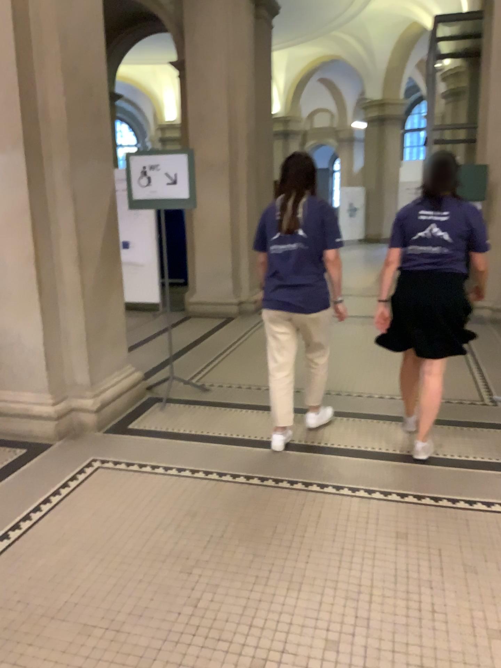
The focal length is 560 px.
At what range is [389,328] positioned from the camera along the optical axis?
3.24m

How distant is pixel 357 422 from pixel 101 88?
2.84 metres

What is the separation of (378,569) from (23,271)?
8.61 ft

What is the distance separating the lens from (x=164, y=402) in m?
4.17

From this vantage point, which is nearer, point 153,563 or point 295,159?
point 153,563

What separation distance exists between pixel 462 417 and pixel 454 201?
155 cm

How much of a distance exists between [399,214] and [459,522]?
1627 millimetres

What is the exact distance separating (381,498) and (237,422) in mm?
1250

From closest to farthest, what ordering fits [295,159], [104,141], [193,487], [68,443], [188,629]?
[188,629], [193,487], [295,159], [68,443], [104,141]

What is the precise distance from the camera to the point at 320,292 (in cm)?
314

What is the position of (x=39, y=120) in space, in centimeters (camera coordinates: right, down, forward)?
(-125, -122, 333)

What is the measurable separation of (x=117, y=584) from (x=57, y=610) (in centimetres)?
23

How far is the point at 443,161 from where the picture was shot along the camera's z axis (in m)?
3.00

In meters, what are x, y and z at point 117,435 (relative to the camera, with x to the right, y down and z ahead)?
(-0.85, 0.70, 3.61)

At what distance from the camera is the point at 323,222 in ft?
10.2

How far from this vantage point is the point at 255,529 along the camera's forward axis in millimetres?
2535

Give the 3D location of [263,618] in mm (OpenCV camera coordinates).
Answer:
(50, 1035, 1992)

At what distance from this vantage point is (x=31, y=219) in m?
3.42

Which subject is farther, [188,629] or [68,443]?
[68,443]

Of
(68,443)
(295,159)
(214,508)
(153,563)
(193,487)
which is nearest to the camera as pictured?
(153,563)

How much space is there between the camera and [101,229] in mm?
3867

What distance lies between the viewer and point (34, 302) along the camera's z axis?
139 inches

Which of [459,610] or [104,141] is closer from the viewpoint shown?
[459,610]
